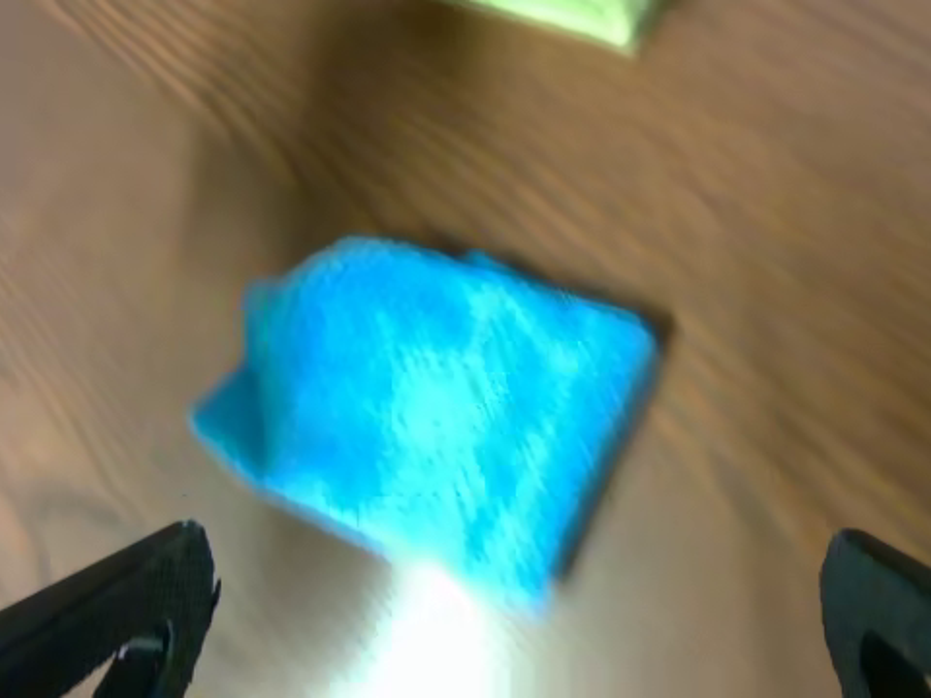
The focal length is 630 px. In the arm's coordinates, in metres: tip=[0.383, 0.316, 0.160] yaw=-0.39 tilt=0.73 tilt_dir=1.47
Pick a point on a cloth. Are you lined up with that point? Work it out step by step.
Cloth: pixel (423, 404)
Going straight down, the gripper lands at: (618, 541)
Offset right in the image ~ -0.070 m
Offset up in the image ~ 0.052 m
Image right, in the arm's axes = (cos(yaw), sin(yaw)) = (cos(-0.39), sin(-0.39)) = (0.925, -0.380)
Image up, in the arm's axes = (-sin(yaw), cos(yaw)) = (0.380, 0.925)
Move = offset right * image right + offset up * image up = -0.070 * (0.925, -0.380) + 0.052 * (0.380, 0.925) = (-0.045, 0.075) m
New position = tip + move = (0.383, 0.316) + (-0.045, 0.075) = (0.338, 0.391) m
Distance to move = sqrt((-0.045)**2 + 0.075**2) = 0.087 m
Lined up (within 0.02 m)? 0.087 >= 0.02, so no
